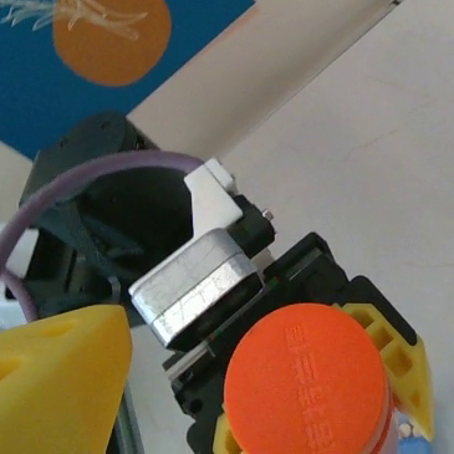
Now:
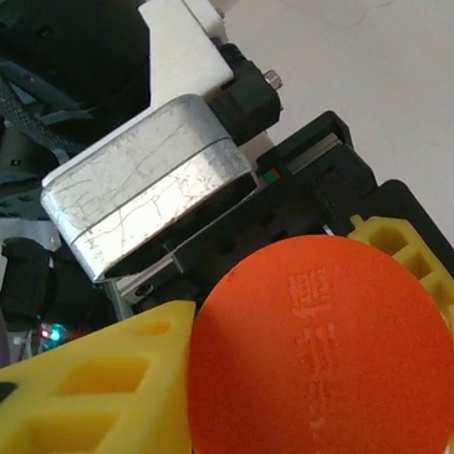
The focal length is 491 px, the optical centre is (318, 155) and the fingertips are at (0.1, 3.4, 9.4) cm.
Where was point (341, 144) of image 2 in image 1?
[322, 255]
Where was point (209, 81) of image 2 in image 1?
[228, 219]
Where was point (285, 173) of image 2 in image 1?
[283, 279]
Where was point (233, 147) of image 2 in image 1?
[246, 257]
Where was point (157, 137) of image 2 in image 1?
[200, 254]
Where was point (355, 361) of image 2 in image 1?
[328, 375]
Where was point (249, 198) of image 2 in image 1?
[259, 296]
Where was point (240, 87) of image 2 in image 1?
[247, 221]
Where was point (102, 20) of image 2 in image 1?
[155, 187]
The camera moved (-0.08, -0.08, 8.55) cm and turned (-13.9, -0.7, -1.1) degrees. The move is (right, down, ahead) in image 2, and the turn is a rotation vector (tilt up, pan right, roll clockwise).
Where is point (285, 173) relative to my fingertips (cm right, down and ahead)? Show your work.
Same point in image 1: (283, 279)
Lens distortion: too large to triangulate
Estimated depth ≈ 17.3 cm
Right of the camera = (x − centre x) × depth / focal length = (285 − 318) × 17.3 / 491 = -1.2 cm
Down from the camera = (y − centre y) × depth / focal length = (173 − 155) × 17.3 / 491 = 0.6 cm
Offset = (right, down, depth) − fingertips = (-1.2, 0.6, 17.3) − (0.1, 3.4, 9.4) = (-1.3, -2.8, 7.9) cm
Is that point where the fingertips would close? no
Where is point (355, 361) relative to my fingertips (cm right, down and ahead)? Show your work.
Same point in image 1: (328, 375)
Lens distortion: small
Corrected for the turn = (328, 375) rotated by (13.9, 0.7, 1.1) degrees = (330, 244)
Disparity in y = 244 − 361 = -117 px
Pixels from centre = 244 − 155 = 89 px
Depth = (focal length × move down − pixels from centre × move ahead) / disparity = (491 × (-0.08) − 89 × 8.55) / (-117) = (-39.28 − 760.95) / (-117) = -800.23 / (-117) = 6.8 cm
Right of the camera = (x − centre x) × depth / focal length = (355 − 318) × 6.8 / 491 = 0.5 cm
Down from the camera = (y − centre y) × depth / focal length = (361 − 155) × 6.8 / 491 = 2.9 cm
Offset = (right, down, depth) − fingertips = (0.5, 2.9, 6.8) − (0.1, 3.4, 9.4) = (0.4, -0.5, -2.6) cm
Is that point where the fingertips would close? maybe
